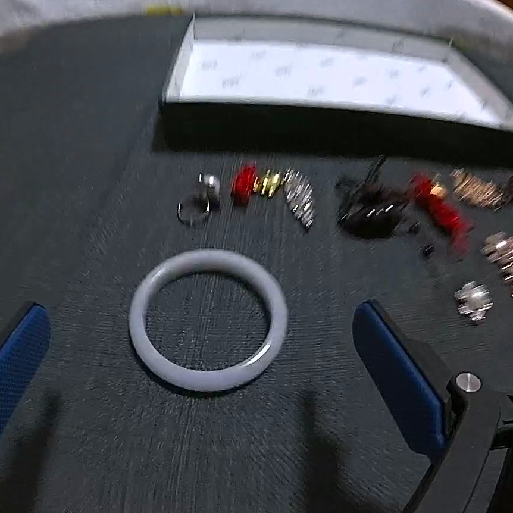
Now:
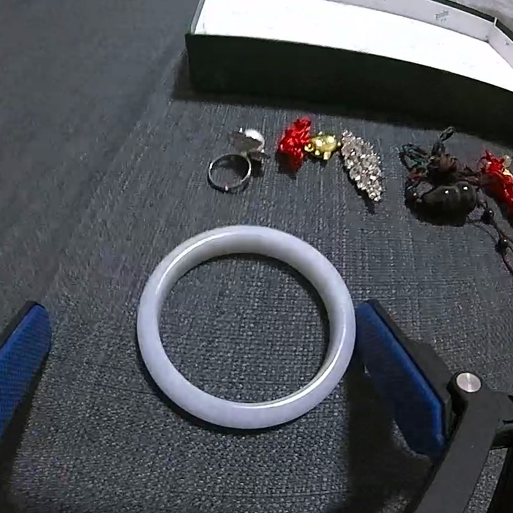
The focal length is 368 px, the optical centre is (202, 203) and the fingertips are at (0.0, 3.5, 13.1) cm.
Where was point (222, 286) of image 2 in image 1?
[188, 294]
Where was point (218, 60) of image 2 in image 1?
[186, 118]
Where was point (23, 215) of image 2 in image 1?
[38, 248]
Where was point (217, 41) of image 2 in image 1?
[185, 106]
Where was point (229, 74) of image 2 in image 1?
[195, 129]
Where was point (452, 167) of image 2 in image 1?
[379, 191]
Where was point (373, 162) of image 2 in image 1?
[308, 195]
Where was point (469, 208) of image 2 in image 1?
[394, 224]
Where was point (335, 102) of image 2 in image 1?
[285, 144]
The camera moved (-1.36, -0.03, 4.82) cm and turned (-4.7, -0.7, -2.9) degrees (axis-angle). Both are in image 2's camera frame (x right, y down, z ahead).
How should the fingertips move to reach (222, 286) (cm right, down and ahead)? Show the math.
In image 1: (188, 294)
Lens distortion: small
With the camera's turn undone = (188, 294) rotated by (4.7, 0.7, 2.9) degrees = (189, 262)
Disparity in x = 189 - 222 = -33 px
Pixels from centre = 189 - 202 = -13 px
Depth = (focal length * move right - pixels from centre * move ahead) / disparity = (368 * (-1.36) - (-13) * 4.82) / (-33) = (-500.48 - (-62.66)) / (-33) = -437.82 / (-33) = 13.3 cm
Right of the camera = (x - centre x) * depth / focal length = (222 - 202) * 13.3 / 368 = 0.7 cm
Down from the camera = (y - centre y) * depth / focal length = (286 - 203) * 13.3 / 368 = 3.0 cm
From the fingertips = (right, down, depth) - fingertips = (0.7, 3.0, 13.3) - (0.0, 3.5, 13.1) = (0.7, -0.5, 0.2) cm
Would closing now pinch that exact spot? yes
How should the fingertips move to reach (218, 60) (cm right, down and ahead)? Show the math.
In image 1: (186, 118)
Lens distortion: too large to triangulate
Depth ≈ 18.4 cm
Right of the camera ≈ 0.8 cm
Down from the camera ≈ -7.6 cm
From the fingertips = (right, down, depth) - fingertips = (0.8, -7.6, 18.4) - (0.0, 3.5, 13.1) = (0.8, -11.1, 5.3) cm
Would closing now pinch that exact spot? no
